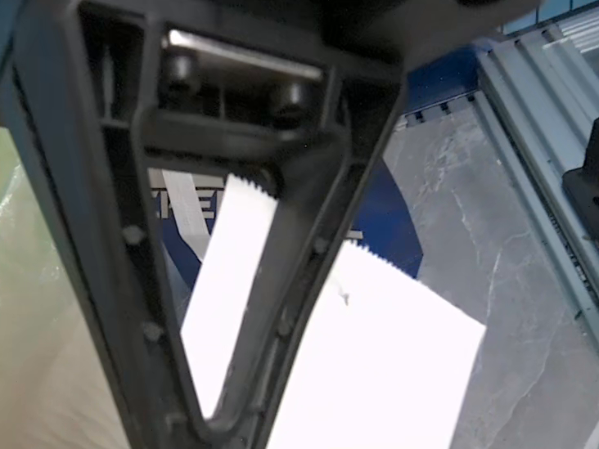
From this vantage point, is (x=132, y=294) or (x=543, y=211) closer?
(x=132, y=294)

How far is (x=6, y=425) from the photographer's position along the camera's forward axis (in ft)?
1.08

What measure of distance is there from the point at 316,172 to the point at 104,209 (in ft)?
0.14

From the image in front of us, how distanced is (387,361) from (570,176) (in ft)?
1.63

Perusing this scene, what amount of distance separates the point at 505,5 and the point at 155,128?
0.05 metres

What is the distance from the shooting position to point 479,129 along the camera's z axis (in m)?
0.65

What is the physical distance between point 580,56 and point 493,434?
424 millimetres

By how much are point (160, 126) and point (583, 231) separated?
522 millimetres

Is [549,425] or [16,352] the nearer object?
[16,352]

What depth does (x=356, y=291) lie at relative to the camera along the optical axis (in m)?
0.12

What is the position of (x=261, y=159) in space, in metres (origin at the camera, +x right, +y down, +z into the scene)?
(-0.008, -0.011, 0.104)

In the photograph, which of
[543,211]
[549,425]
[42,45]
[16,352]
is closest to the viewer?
[42,45]

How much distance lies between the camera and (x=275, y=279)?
0.10m

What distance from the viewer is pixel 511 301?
0.52 m

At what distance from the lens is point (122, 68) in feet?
0.25

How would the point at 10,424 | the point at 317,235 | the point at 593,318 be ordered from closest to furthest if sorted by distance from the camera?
the point at 317,235 < the point at 10,424 < the point at 593,318

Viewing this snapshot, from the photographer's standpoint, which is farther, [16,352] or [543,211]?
[543,211]

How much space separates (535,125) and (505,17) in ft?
1.92

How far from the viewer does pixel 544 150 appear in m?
0.61

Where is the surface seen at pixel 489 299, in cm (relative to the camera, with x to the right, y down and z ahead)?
(16.1, 6.4, 52.1)

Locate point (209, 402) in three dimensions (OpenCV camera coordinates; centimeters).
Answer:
(-1.7, 3.0, 9.5)

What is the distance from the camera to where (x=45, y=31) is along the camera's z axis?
0.07 meters

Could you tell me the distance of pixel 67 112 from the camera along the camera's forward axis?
0.242 feet
